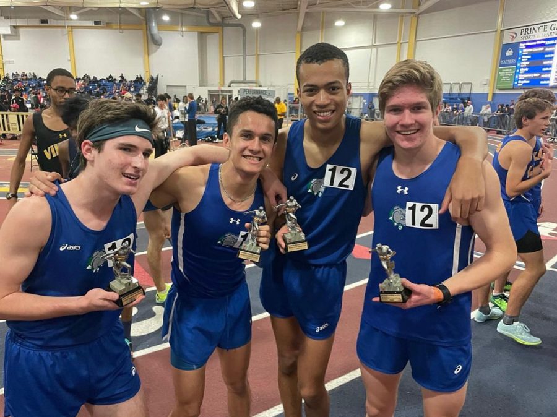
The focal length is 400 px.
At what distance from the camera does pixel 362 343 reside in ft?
8.20

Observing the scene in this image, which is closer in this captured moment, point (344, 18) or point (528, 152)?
point (528, 152)

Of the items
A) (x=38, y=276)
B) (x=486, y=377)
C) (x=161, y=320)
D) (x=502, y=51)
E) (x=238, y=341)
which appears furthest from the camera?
(x=502, y=51)

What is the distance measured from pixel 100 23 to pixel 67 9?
103 inches

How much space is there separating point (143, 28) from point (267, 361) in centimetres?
3671

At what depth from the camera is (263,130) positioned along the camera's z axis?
244 centimetres

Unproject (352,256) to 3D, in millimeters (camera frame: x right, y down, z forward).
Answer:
(1229, 797, 6566)

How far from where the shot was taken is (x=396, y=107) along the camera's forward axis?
211 centimetres

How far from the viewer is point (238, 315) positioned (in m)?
2.69

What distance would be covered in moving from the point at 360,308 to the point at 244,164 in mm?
3209

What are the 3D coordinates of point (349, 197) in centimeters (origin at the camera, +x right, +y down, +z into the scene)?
(47, -8, 263)

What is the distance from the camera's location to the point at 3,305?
179cm

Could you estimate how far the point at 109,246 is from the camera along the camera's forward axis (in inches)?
81.7

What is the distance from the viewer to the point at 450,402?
88.4 inches

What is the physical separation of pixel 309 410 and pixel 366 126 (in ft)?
6.85

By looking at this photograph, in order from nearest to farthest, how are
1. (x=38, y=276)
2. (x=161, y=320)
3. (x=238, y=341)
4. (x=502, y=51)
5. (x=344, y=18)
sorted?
1. (x=38, y=276)
2. (x=238, y=341)
3. (x=161, y=320)
4. (x=502, y=51)
5. (x=344, y=18)

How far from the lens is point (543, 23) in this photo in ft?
69.7

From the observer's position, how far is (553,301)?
5270 mm

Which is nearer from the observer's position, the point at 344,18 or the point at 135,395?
the point at 135,395

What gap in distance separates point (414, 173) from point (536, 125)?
276cm

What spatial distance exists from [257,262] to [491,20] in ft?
88.8

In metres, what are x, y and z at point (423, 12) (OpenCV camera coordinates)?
(9.76, -13.17, 26.58)

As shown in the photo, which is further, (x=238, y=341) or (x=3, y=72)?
(x=3, y=72)
